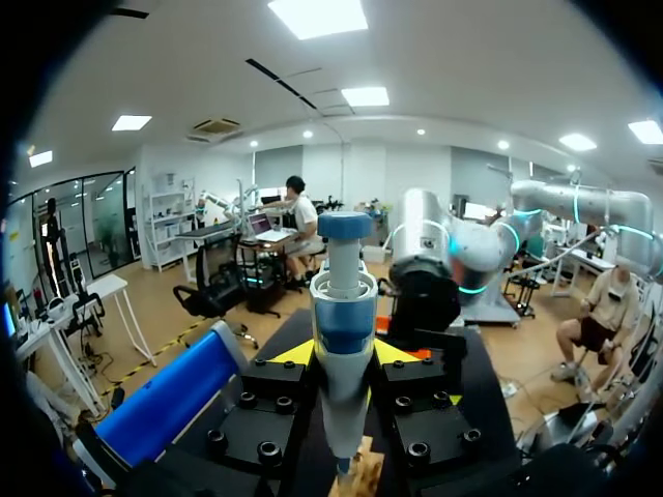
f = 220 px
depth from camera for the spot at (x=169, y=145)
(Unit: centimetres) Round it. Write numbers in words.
three hundred fifteen centimetres
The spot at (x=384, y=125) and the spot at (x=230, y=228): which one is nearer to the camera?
the spot at (x=230, y=228)
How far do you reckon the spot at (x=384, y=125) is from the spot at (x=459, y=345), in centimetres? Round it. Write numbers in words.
four hundred thirty-four centimetres
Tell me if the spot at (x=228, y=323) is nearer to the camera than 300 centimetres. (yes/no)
yes
